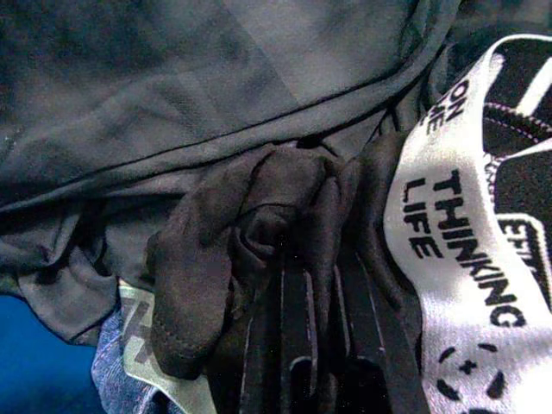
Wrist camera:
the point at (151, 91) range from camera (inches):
4.4
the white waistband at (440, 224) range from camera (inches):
3.2
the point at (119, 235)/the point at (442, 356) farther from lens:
point at (119, 235)
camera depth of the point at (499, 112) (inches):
3.9
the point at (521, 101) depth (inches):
3.8
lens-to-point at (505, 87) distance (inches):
3.8
